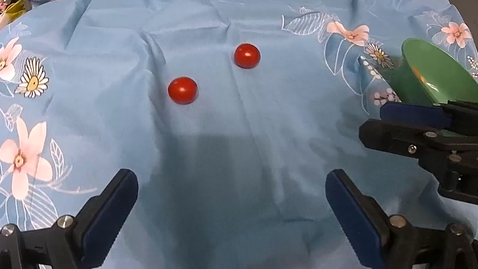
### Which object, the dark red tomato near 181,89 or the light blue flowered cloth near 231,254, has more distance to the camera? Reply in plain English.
Measured from the camera, the farther of the dark red tomato near 181,89 and the light blue flowered cloth near 231,254 is the dark red tomato.

